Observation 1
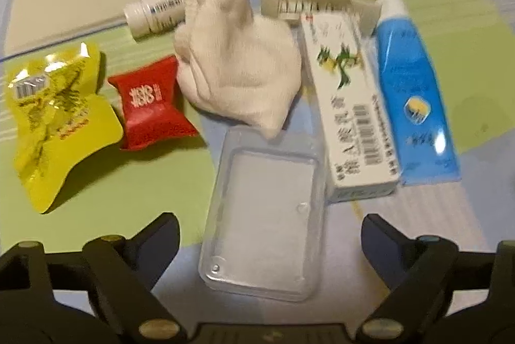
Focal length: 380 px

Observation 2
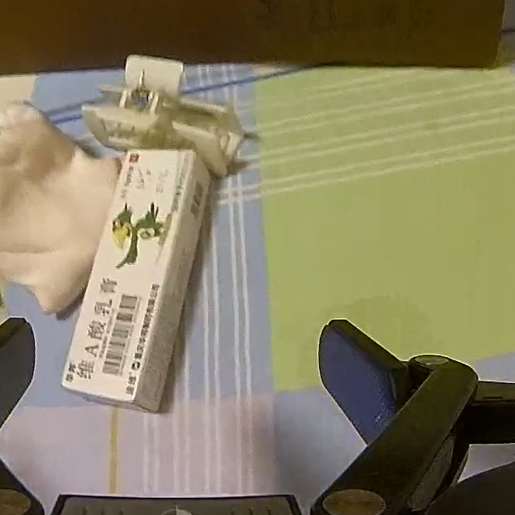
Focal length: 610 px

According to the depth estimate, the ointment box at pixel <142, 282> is 27.4cm from the camera.
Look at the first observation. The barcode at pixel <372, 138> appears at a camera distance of 21.0cm.
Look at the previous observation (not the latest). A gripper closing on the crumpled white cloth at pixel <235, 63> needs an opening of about 8.3cm.
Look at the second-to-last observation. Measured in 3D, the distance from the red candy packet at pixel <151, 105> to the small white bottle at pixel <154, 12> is 8.0cm.
